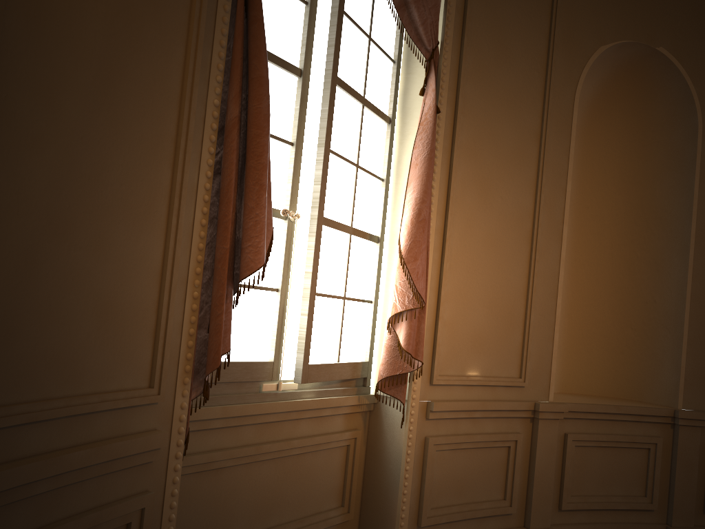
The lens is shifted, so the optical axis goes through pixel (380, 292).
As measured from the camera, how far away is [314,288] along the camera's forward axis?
261 centimetres

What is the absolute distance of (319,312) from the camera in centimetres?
269

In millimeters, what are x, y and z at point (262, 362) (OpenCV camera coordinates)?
(-489, 290, 2531)

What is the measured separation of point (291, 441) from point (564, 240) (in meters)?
1.98

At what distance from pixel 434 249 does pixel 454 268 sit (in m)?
0.18

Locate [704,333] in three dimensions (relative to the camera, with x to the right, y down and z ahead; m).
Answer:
(2.05, 0.26, 3.87)

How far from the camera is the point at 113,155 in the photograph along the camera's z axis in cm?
159

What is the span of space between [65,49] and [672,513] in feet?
12.9

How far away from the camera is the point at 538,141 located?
3.51m

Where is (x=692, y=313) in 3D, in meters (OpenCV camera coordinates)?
(1.98, 0.13, 3.86)

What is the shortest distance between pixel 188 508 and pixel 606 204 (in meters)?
3.32

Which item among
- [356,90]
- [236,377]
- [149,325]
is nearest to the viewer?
[149,325]

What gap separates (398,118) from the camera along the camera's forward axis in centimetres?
322

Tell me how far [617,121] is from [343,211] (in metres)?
2.43

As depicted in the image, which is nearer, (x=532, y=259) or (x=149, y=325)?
(x=149, y=325)

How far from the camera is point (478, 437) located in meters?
3.27

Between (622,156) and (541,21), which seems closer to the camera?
(541,21)

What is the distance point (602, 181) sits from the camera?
13.9ft

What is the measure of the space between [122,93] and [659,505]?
375 centimetres

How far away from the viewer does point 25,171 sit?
4.39 feet

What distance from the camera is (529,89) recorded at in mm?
3463

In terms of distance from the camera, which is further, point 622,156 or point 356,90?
point 622,156

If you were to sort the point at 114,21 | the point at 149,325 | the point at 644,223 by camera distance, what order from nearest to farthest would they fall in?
1. the point at 114,21
2. the point at 149,325
3. the point at 644,223
